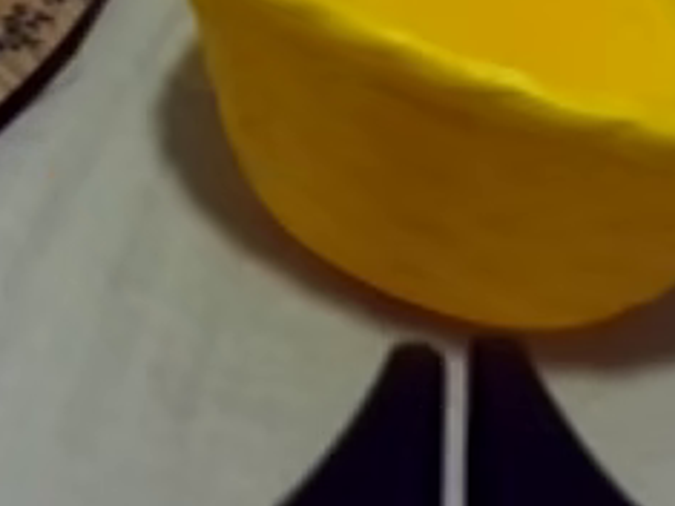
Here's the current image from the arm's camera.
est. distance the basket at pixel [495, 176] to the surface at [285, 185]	70 millimetres
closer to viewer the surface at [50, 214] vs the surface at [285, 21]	the surface at [285, 21]
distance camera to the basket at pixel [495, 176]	243 millimetres
